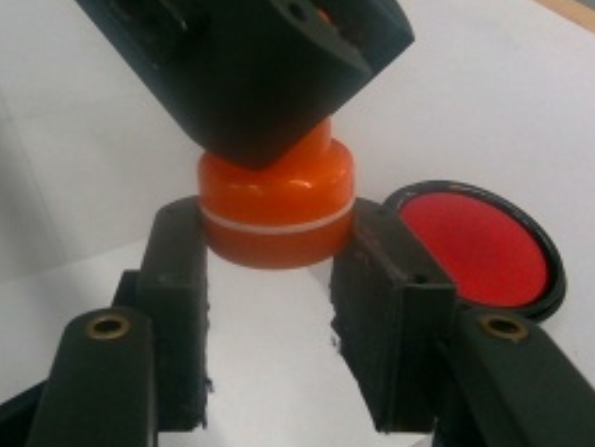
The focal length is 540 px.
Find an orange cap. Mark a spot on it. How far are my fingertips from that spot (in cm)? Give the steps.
Where the fingertips would meet: at (266, 243), depth ≈ 11.2 cm
Orange cap: at (277, 208), depth ≈ 8.0 cm
Forward = object depth - fingertip depth = 8.0 - 11.2 = -3.2 cm
Right of the fingertips ≈ -0.1 cm
Down from the fingertips ≈ -0.7 cm
Straight-line distance = √(forward² + right² + down²) = √((-3.2)² + (-0.1)² + (-0.7)²) = 3.3 cm
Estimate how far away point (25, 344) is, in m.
0.163
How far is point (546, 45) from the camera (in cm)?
34.7
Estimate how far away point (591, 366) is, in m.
0.178
